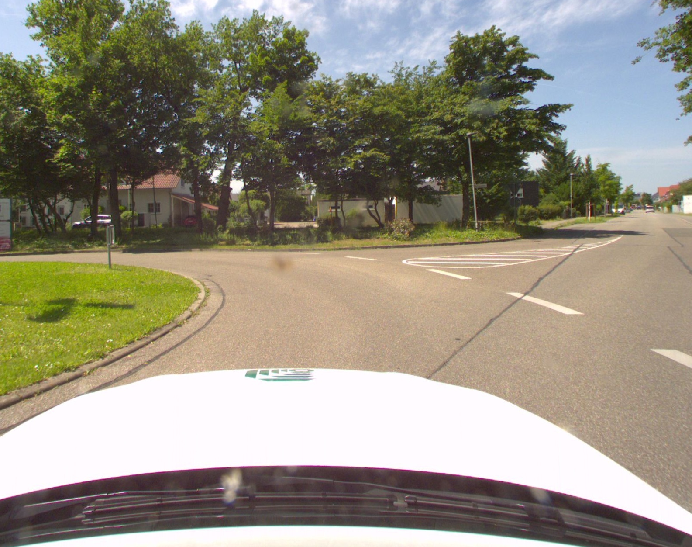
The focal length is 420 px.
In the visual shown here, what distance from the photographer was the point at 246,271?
1080 cm

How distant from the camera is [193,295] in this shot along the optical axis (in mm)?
7130

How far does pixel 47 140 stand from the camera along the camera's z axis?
20937 millimetres

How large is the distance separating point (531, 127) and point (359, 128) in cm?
800

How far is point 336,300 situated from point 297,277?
2.50 metres

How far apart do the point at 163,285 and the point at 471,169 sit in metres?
20.0

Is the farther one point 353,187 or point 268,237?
point 353,187

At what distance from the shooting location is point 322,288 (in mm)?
8428

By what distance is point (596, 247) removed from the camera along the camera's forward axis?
16.6 meters

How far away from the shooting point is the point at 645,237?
70.1 ft

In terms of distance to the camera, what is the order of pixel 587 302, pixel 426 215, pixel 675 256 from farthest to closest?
pixel 426 215, pixel 675 256, pixel 587 302

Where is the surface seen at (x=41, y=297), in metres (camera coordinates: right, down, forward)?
(-4.85, 0.42, 6.17)

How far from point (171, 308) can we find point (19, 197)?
70.2 ft

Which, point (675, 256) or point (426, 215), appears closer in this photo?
point (675, 256)

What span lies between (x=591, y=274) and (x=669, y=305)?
3.19 meters

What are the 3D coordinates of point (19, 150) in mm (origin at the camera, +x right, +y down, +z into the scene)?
(-17883, -6492, 19955)

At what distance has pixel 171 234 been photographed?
25.2m

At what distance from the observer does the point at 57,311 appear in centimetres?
548

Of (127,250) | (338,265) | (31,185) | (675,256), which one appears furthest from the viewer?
(31,185)

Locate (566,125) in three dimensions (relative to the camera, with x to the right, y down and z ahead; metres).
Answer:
(11.44, -7.88, 23.85)

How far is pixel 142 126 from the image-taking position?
2636 cm

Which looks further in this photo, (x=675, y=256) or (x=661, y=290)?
(x=675, y=256)

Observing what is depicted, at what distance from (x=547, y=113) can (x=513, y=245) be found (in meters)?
9.44
